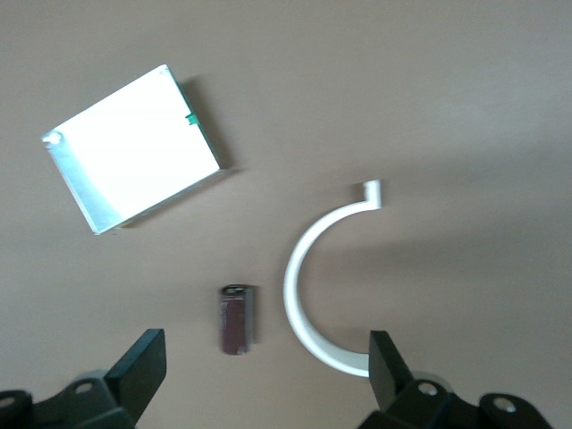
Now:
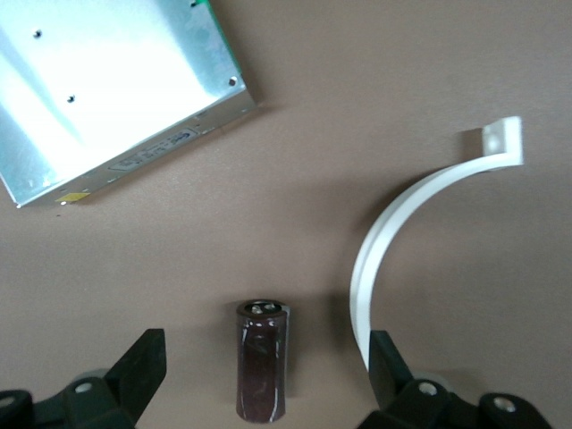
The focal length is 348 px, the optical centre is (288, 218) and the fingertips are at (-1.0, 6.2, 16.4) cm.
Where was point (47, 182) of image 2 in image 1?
[113, 221]
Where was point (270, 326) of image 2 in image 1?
[237, 299]
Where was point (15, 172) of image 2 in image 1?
[96, 215]
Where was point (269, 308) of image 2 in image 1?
[238, 290]
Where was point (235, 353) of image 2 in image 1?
[220, 316]
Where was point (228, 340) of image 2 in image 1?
[214, 306]
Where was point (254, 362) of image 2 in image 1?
[228, 320]
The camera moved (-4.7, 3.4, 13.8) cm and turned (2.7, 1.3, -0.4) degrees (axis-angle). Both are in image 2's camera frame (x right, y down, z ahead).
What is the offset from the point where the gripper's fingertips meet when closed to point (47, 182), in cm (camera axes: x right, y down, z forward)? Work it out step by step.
Same point in image 1: (113, 221)
Lens distortion: small
Without the rotation = (113, 221) rotated by (-2.7, -1.3, 0.4) degrees = (103, 236)
Shift in x = 103 − 47 = 56 px
Pixels from centre = 103 − 288 = -185 px
Depth = (focal length × move right − pixels from centre × move ahead) ÷ shift = (348 × (-4.7) − (-185) × 13.8) ÷ 56 = (-1635.6 − (-2553)) ÷ 56 = 917.4 ÷ 56 = 16.4 cm
Right of the camera ≈ -11.5 cm
Down from the camera ≈ -1.7 cm
From the fingertips = (right, down, depth) − fingertips = (-11.5, -1.7, 16.4) − (-1.0, 6.2, 16.4) = (-10.5, -7.9, 0.0) cm
If I closed now, would that point be between the fingertips? no
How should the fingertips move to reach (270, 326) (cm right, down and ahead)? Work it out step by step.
Same point in image 1: (237, 299)
Lens distortion: small
Without the rotation = (237, 299) rotated by (-2.7, -1.3, 0.4) degrees = (228, 316)
Shift in x = 228 − 270 = -42 px
Pixels from centre = 228 − 288 = -60 px
Depth = (focal length × move right − pixels from centre × move ahead) ÷ shift = (348 × (-4.7) − (-60) × 13.8) ÷ (-42) = (-1635.6 − (-828)) ÷ (-42) = -807.6 ÷ (-42) = 19.2 cm
Right of the camera = (x − centre x) × depth ÷ focal length = (270 − 288) × 19.2 ÷ 348 = -1.0 cm
Down from the camera = (y − centre y) × depth ÷ focal length = (326 − 218) × 19.2 ÷ 348 = 6.0 cm
From the fingertips = (right, down, depth) − fingertips = (-1.0, 6.0, 19.2) − (-1.0, 6.2, 16.4) = (0.0, -0.2, 2.8) cm
If I closed now, would that point be between the fingertips? no
